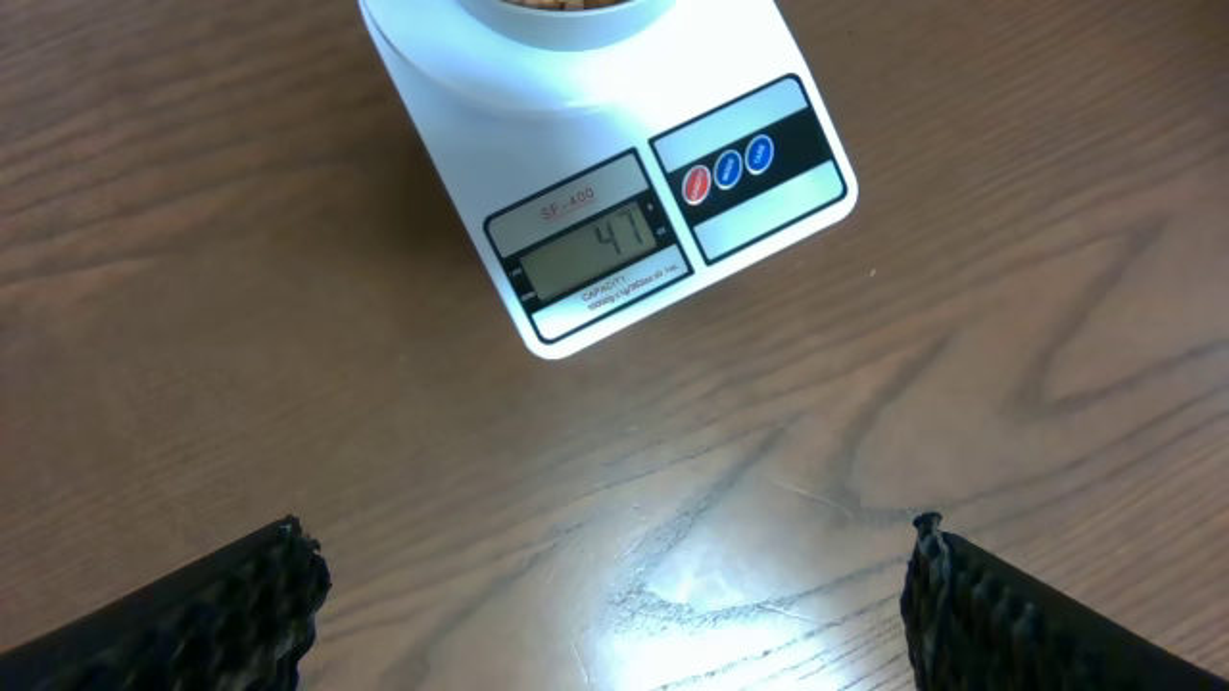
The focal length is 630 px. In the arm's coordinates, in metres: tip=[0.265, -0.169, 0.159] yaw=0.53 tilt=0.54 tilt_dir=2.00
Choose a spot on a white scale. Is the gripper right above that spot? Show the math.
White scale: at (625, 123)
Spot straight below the gripper: (591, 458)
Gap right in the picture ≈ 0.010 m
Gap up in the picture ≈ 0.132 m
Picture right, in the arm's axes = (cos(yaw), sin(yaw)) = (cos(0.53), sin(0.53)) = (0.863, 0.506)
Picture up, in the arm's axes = (-sin(yaw), cos(yaw)) = (-0.506, 0.863)
Move = gap right × picture right + gap up × picture up = 0.010 × (0.863, 0.506) + 0.132 × (-0.506, 0.863) = (-0.058, 0.119) m
New position = tip + move = (0.265, -0.169) + (-0.058, 0.119) = (0.207, -0.050) m
Length of the move = √((-0.058)² + 0.119²) = 0.132 m
Lined up (within 0.02 m)? 0.132 ≥ 0.02, so no
